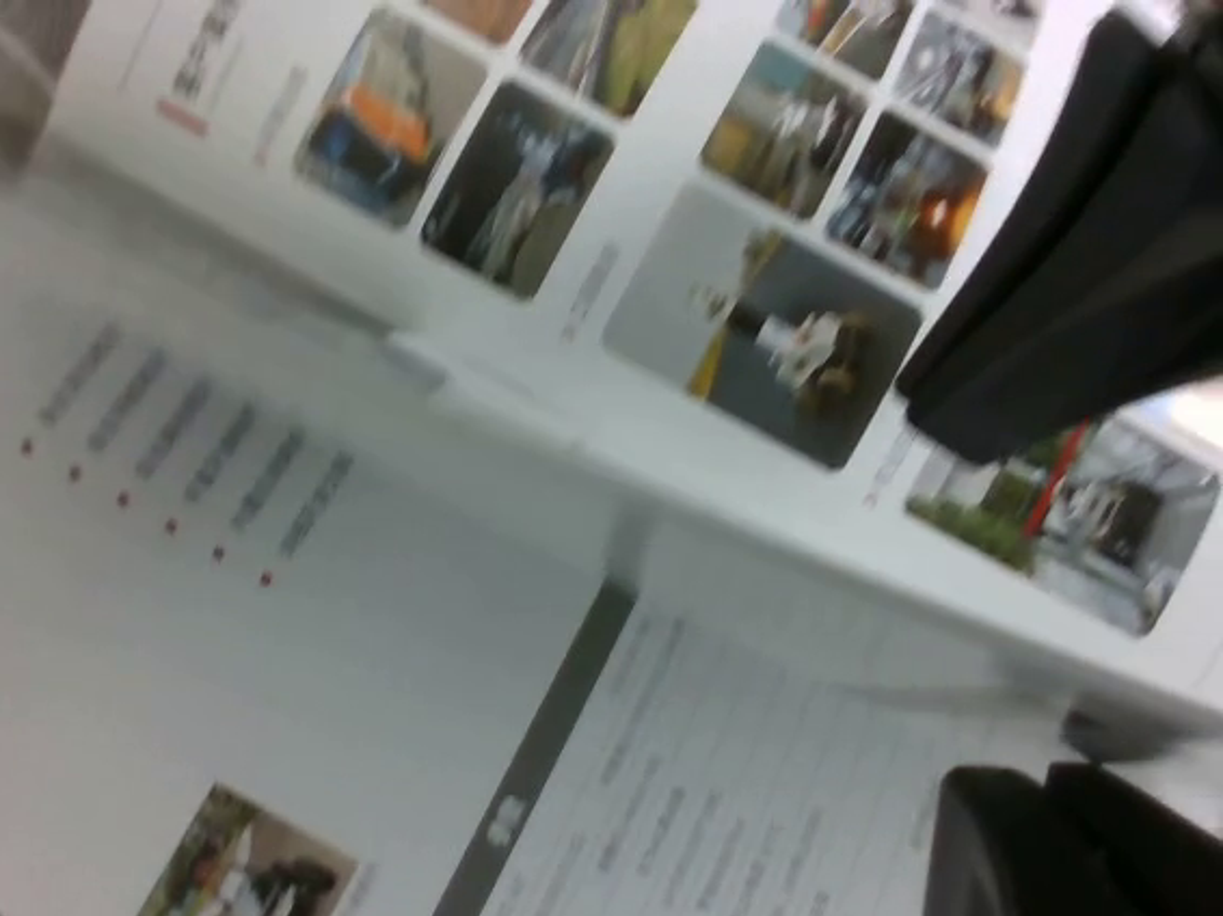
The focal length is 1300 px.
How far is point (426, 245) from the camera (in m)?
0.283
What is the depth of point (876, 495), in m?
0.273
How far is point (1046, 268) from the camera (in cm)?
20.7
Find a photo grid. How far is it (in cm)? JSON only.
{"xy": [794, 268], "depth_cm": 28.5}
